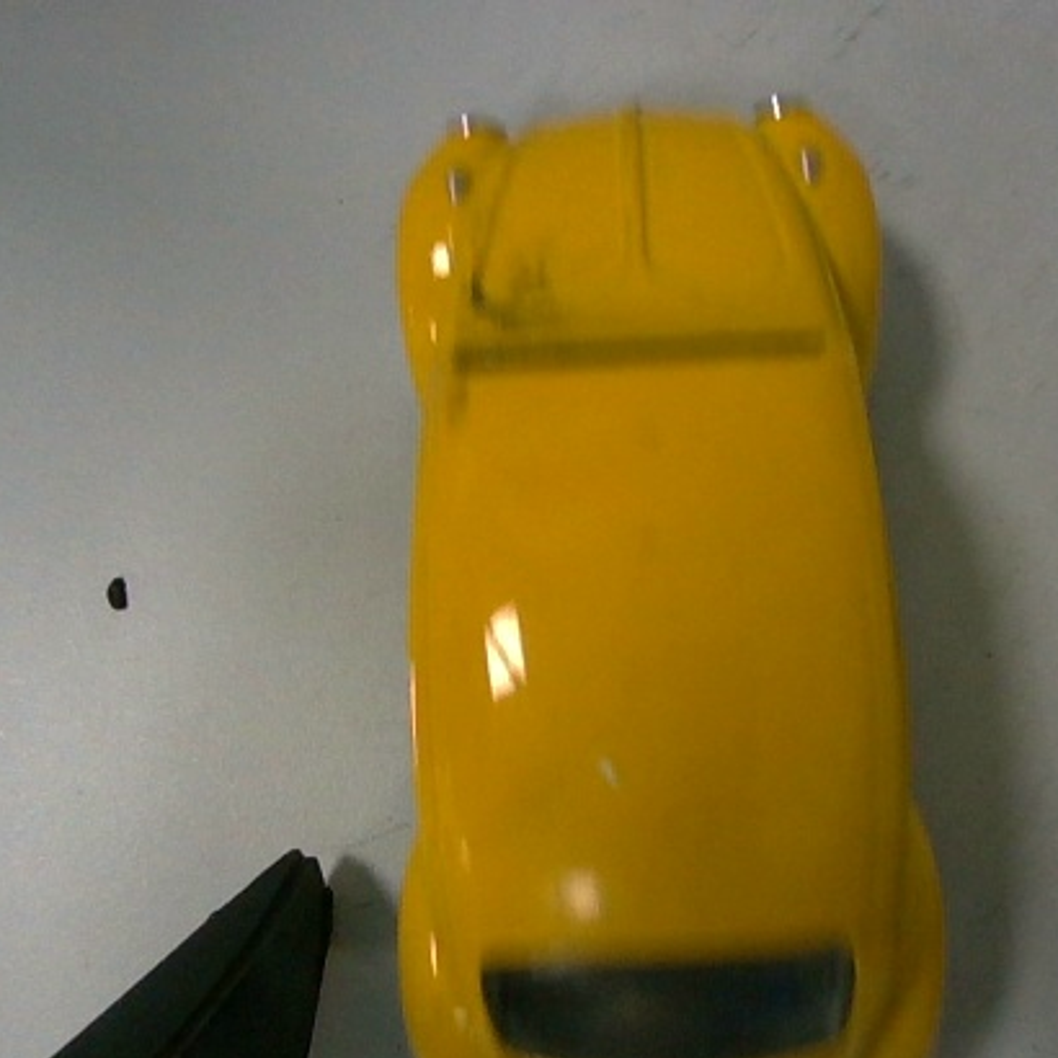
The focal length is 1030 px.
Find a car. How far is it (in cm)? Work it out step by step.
Position in the image: (661, 700)
Edge pixels: (412, 683), (901, 644)
Apparent size = √((901 - 412)² + (683 - 644)²) = 491 px
True size ≈ 3.8 cm
Depth = focal length × true size / apparent size = 1030 × 3.8 / 491 = 8.0 cm
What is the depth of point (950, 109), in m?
0.123
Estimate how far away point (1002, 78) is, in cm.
12.4
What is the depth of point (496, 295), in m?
0.084
